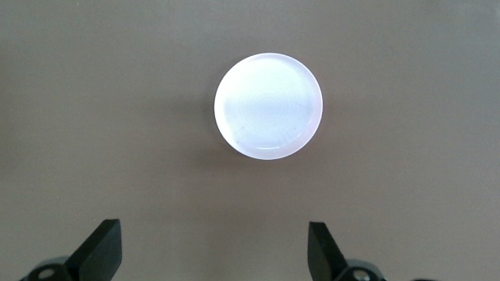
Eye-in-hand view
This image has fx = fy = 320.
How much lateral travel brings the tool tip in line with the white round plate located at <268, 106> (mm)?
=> For the white round plate located at <268, 106>: 66 millimeters right.
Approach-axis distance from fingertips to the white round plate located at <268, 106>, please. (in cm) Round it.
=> Close to 40 centimeters.
